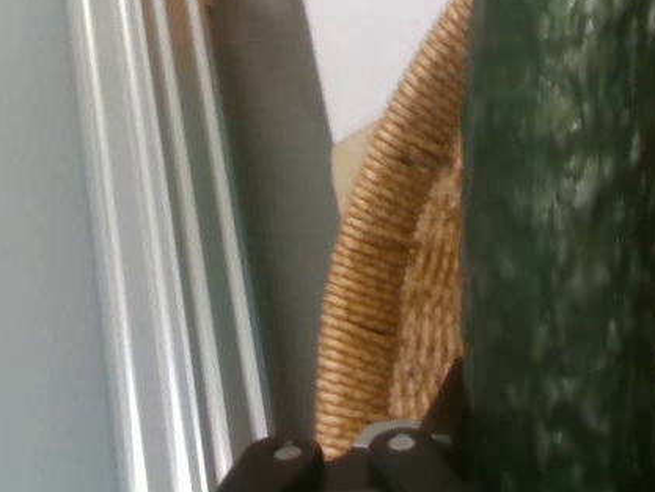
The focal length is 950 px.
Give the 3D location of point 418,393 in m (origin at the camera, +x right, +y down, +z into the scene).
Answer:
(0.025, 0.040, 0.258)

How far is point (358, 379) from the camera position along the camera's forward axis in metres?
0.256

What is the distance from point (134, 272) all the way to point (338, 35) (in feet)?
0.482

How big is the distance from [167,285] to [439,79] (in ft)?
0.659

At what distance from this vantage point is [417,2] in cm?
32.4

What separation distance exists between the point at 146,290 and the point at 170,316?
19 mm

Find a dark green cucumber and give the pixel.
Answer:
[570,212]

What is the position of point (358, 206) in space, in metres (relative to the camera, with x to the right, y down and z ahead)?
(0.009, -0.011, 0.257)

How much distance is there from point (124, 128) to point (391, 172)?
23.2 centimetres

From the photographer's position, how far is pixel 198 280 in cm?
41.8

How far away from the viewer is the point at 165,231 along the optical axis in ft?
1.383

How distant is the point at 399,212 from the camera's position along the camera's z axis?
260 millimetres

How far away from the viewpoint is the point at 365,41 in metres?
0.336

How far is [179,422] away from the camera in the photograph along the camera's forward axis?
15.40 inches

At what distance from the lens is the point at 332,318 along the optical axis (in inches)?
10.18
